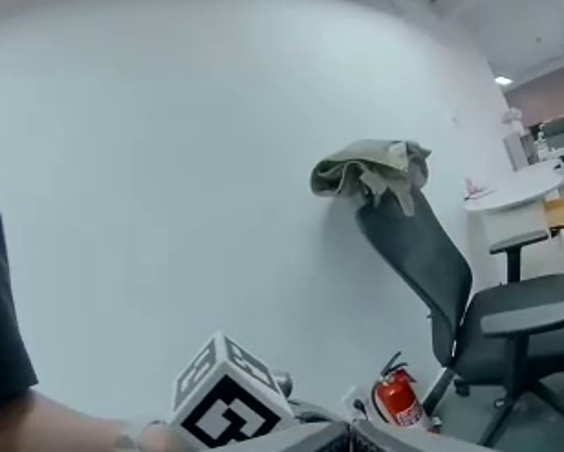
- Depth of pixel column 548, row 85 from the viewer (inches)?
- about 134.3 in
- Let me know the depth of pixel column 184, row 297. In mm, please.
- about 794 mm
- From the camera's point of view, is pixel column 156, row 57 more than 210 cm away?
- no
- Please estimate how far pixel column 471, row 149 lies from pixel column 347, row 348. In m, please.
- about 1.852 m
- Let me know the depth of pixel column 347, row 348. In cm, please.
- about 94.7 cm
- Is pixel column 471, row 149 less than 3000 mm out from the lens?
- yes
